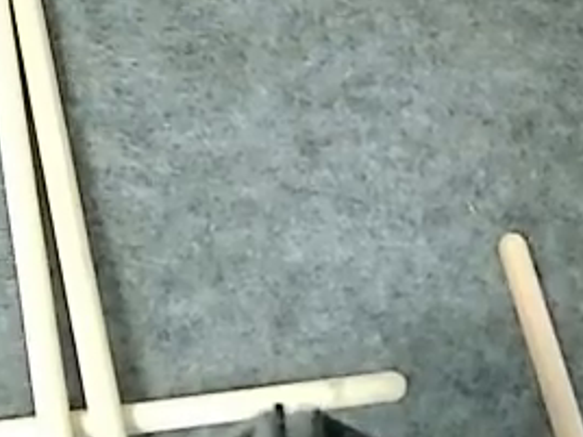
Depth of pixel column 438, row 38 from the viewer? That's 208 mm.
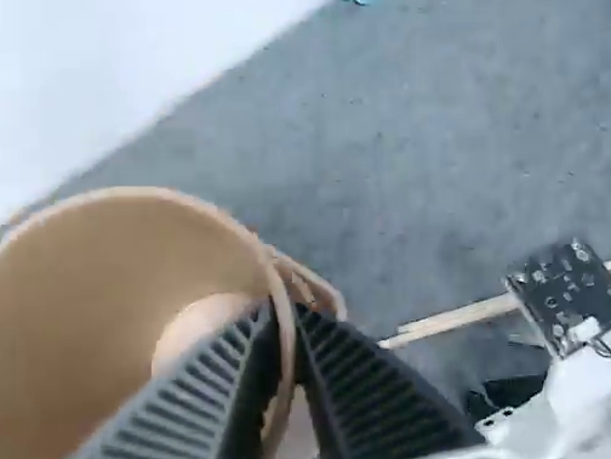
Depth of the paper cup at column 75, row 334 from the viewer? That's 165 mm.
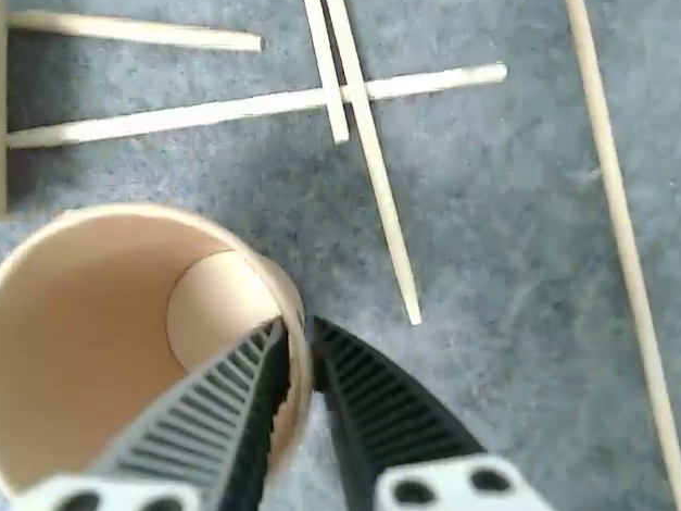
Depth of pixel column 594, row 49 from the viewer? That's 173 mm.
